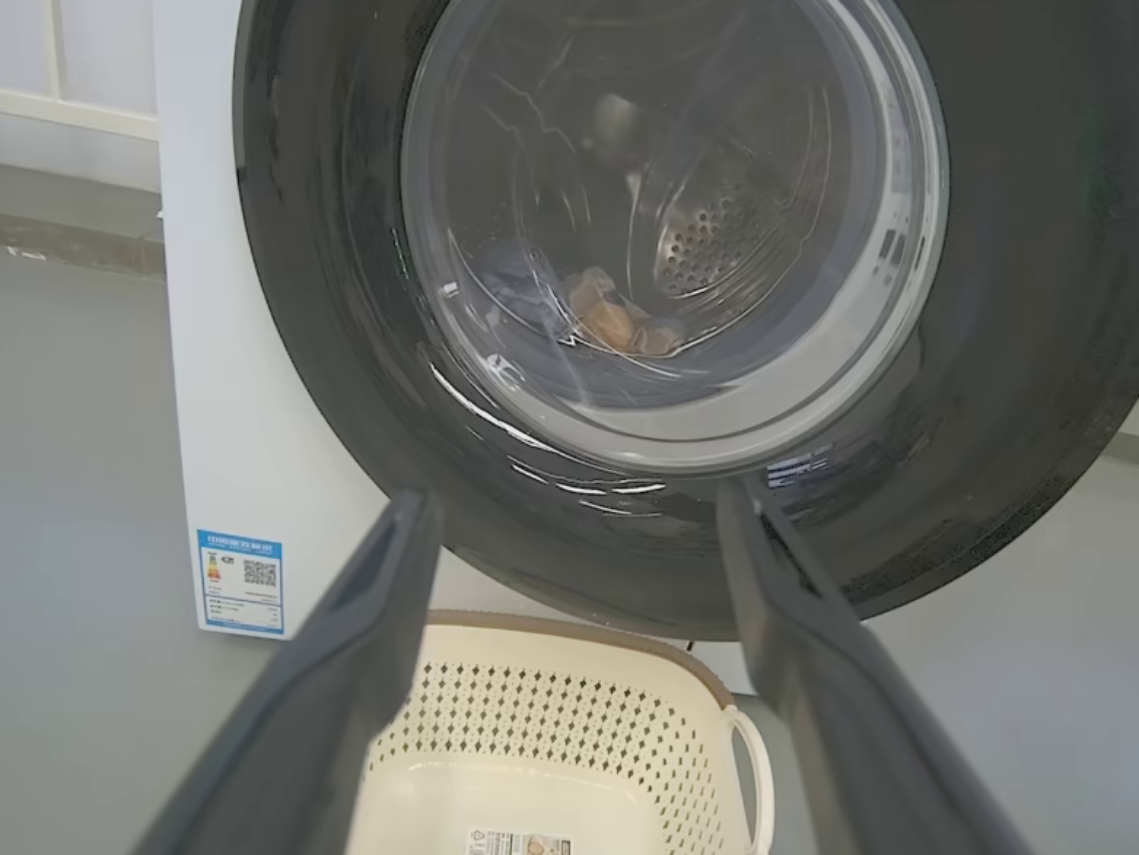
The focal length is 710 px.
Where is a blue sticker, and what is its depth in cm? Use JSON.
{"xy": [242, 561], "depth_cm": 53.6}
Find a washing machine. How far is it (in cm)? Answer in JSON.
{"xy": [690, 167], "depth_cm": 44.1}
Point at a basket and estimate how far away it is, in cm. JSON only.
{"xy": [547, 798], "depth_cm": 52.9}
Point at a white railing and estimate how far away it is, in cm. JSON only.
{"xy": [60, 113], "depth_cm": 98.8}
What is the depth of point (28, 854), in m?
0.417
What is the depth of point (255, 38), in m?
0.355
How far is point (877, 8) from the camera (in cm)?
37.0
